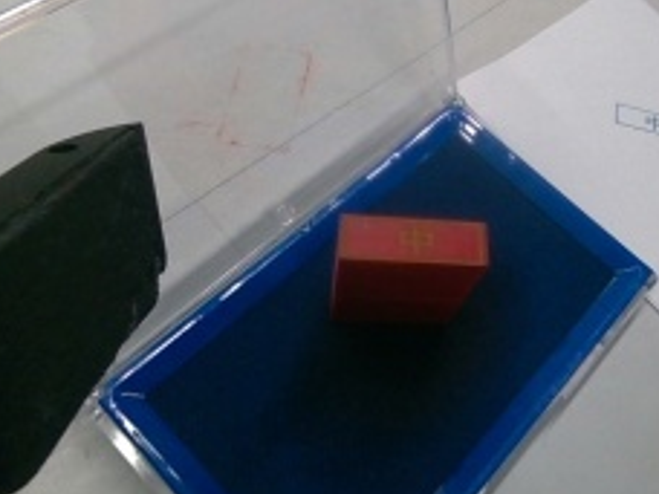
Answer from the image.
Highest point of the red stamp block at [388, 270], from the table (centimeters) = 5.6
